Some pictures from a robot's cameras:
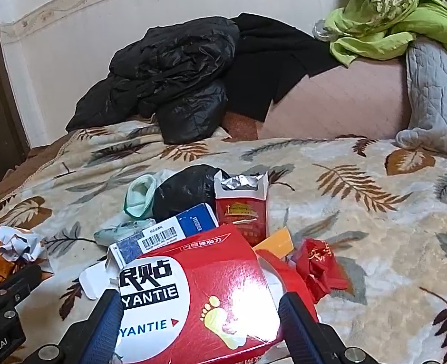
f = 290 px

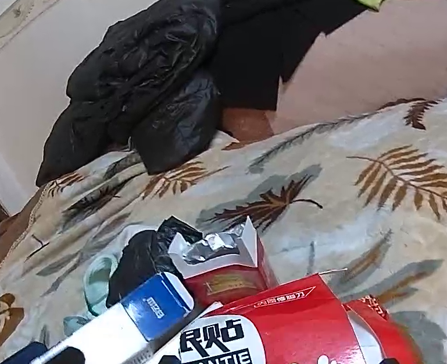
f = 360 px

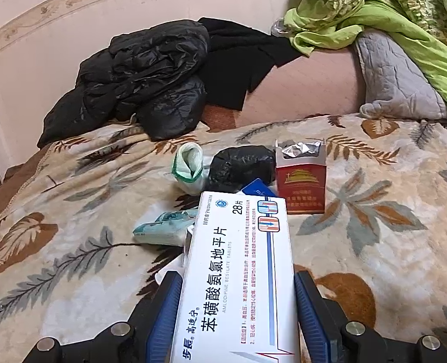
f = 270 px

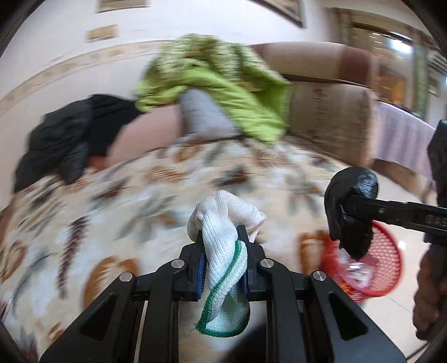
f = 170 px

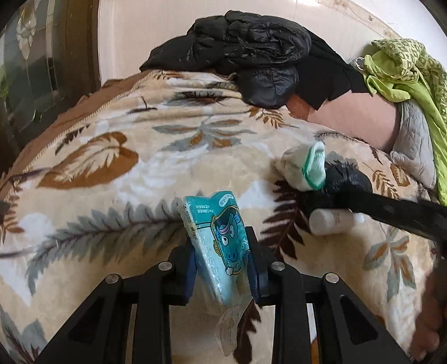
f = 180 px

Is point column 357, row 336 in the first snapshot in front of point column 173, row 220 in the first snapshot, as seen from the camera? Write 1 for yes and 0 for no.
1
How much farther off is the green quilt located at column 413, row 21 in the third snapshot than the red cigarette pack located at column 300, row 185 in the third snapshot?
About 29.9 cm
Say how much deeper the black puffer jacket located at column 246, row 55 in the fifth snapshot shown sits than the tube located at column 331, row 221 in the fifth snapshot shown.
About 22.1 cm
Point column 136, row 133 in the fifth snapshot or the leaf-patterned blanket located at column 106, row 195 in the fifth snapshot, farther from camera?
Point column 136, row 133 in the fifth snapshot
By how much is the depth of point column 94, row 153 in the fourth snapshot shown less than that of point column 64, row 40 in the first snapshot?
36.9 cm
